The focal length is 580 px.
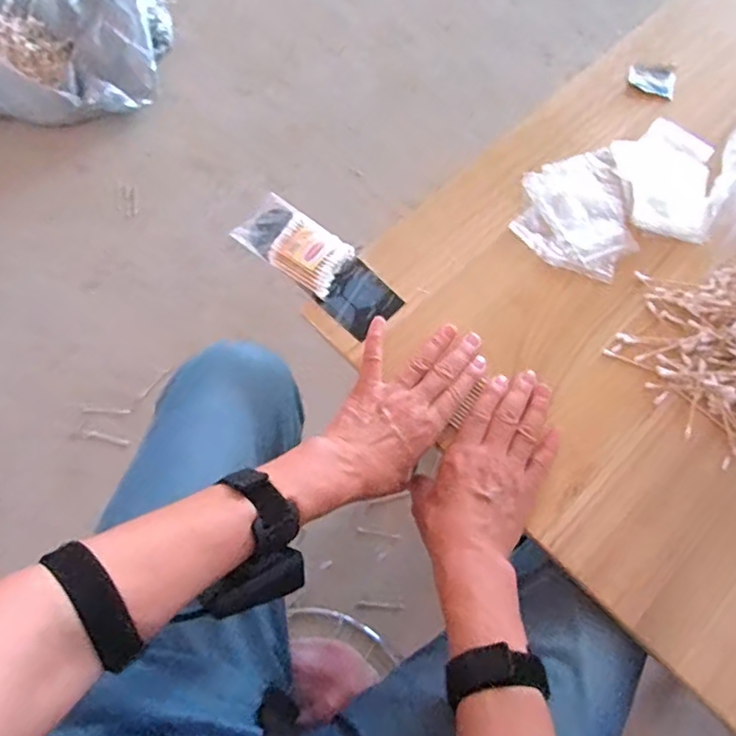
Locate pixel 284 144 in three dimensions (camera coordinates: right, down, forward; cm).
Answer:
(-17.6, -47.3, 122.0)

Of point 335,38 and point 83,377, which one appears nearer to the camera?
point 83,377

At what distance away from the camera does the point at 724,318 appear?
1.738ft

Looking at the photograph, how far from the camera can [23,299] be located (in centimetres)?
107.5

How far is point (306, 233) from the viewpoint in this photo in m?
0.56

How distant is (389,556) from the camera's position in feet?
3.13

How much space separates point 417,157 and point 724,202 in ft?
2.79

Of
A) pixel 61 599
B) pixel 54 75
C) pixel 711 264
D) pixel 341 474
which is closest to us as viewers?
pixel 61 599

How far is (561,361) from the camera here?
0.53 meters

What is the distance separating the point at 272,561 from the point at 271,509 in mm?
52

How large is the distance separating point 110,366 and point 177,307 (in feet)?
0.51

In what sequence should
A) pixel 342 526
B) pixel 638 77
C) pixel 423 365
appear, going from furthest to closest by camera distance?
1. pixel 342 526
2. pixel 638 77
3. pixel 423 365

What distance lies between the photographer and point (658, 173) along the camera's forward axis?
59.6 centimetres

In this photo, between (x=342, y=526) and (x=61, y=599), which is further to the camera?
(x=342, y=526)

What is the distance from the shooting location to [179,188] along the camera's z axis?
3.919 ft

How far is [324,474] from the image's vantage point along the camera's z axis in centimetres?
40.3

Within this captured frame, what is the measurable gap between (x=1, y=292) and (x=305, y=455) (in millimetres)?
955

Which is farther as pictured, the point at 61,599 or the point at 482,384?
the point at 482,384

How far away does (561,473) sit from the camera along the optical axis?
19.29 inches

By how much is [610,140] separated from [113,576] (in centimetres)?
62.2

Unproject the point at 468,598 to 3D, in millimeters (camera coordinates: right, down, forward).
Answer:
(68, 155, 389)

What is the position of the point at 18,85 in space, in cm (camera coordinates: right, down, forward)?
(-73.7, -59.6, 121.7)

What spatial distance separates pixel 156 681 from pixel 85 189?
1096mm
